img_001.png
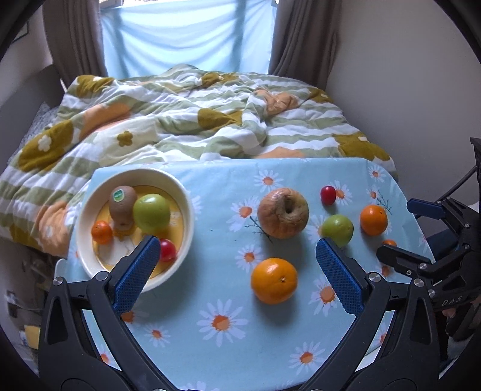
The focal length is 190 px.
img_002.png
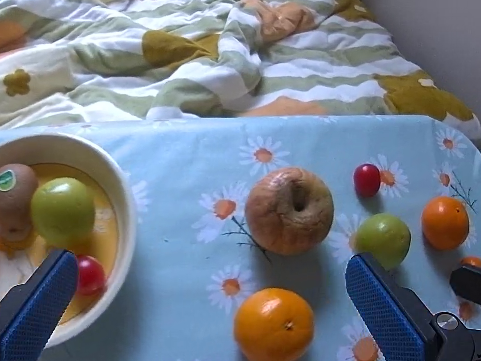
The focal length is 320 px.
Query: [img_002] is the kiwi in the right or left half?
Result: left
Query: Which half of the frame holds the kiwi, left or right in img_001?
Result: left
